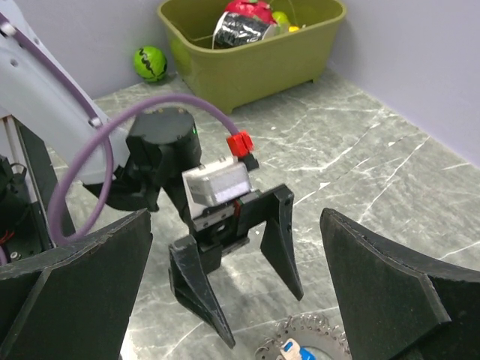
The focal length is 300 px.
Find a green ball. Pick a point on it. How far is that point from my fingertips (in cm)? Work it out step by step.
Where the fingertips would meet: pixel (234, 215), depth ≈ 14.9 cm
Green ball: pixel (148, 59), depth ≈ 69.8 cm
Forward = object depth − fingertip depth = 69.8 − 14.9 = 54.9 cm
Right of the fingertips ≈ -22.5 cm
Down from the fingertips ≈ -30.1 cm
Straight-line distance = √(forward² + right² + down²) = √(54.9² + (-22.5)² + (-30.1)²) = 66.5 cm
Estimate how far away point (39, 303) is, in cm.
7.0
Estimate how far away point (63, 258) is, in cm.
8.5
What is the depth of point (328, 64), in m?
0.800
